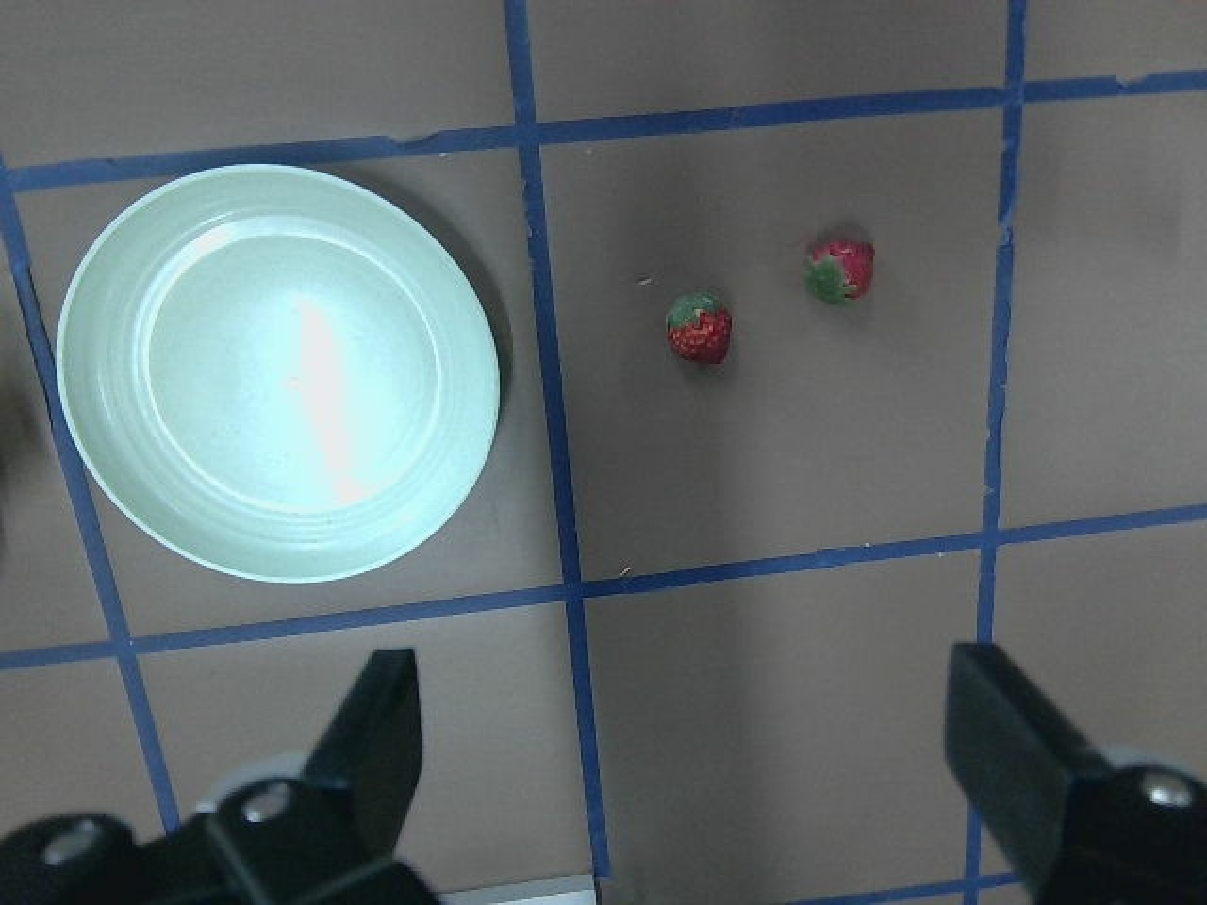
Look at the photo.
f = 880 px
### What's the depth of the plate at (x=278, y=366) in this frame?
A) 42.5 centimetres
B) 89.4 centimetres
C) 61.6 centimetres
A

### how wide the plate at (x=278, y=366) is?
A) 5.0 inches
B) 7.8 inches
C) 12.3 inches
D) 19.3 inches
B

